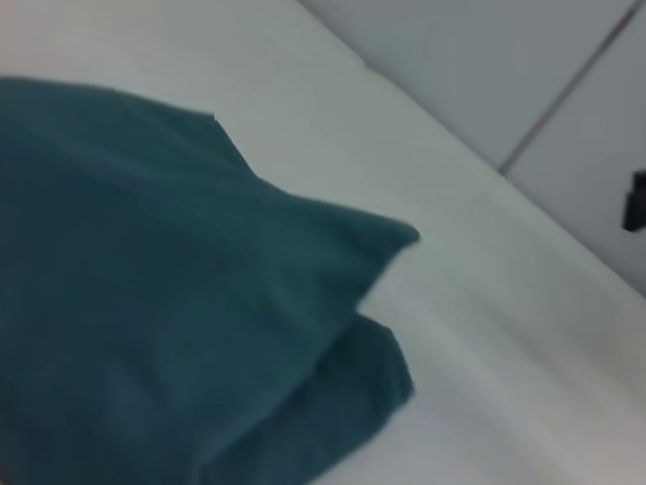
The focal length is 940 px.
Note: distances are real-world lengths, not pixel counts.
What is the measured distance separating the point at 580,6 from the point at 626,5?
0.141ft

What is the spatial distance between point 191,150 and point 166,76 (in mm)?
110

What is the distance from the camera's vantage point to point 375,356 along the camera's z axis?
49.2cm

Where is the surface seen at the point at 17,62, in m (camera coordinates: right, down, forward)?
(-0.173, -0.102, 0.533)

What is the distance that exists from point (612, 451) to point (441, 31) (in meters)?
0.525

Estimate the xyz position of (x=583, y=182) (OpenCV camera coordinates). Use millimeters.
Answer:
(250, -58, 918)

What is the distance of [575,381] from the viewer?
25.14 inches

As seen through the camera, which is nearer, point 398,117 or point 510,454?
point 510,454

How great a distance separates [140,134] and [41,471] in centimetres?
25.5

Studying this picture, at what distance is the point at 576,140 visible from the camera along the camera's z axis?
91.7cm

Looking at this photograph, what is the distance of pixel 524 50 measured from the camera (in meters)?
0.933

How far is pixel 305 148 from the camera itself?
2.279 feet

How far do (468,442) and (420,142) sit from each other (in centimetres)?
43.8

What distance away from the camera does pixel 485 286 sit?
0.680m

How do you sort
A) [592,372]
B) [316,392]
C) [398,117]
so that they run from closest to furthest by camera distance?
[316,392] → [592,372] → [398,117]

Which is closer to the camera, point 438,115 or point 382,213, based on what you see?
point 382,213

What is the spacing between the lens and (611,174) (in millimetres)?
903

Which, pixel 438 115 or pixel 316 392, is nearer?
pixel 316 392

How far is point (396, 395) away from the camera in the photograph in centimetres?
47.8

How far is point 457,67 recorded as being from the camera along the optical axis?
97.2 centimetres

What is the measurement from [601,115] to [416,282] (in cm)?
37.8

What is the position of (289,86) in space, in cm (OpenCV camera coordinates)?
(-2.8, -13.2, 79.2)

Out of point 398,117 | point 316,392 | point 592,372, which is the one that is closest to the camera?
point 316,392
